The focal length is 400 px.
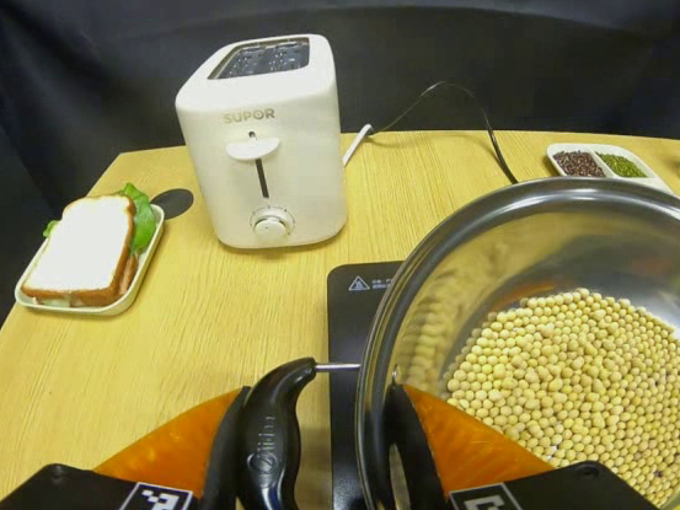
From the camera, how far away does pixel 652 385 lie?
16.1cm

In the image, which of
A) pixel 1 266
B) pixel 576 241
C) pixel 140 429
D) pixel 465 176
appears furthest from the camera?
pixel 1 266

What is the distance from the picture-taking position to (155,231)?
0.328m

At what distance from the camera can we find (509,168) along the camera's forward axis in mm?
419

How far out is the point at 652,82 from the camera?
47.7 cm

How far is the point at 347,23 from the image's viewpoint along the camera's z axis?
429 millimetres

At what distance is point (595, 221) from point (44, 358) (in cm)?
40.8

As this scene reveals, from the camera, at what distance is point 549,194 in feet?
0.581

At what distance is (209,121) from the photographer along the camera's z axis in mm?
233

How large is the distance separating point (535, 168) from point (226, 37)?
436mm

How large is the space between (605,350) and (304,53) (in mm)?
340

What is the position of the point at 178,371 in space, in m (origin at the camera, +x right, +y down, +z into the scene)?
(-0.112, 0.094, 0.249)

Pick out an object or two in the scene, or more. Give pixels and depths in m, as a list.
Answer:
- induction cooktop [351, 298]: 0.242 m
- pot [608, 239]: 0.190 m

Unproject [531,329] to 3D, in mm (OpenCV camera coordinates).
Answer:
(107, 49, 199)

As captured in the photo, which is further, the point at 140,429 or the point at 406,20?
the point at 406,20

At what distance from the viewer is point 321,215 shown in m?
0.313

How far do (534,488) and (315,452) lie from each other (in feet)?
0.510

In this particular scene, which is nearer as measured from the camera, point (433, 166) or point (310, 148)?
point (310, 148)
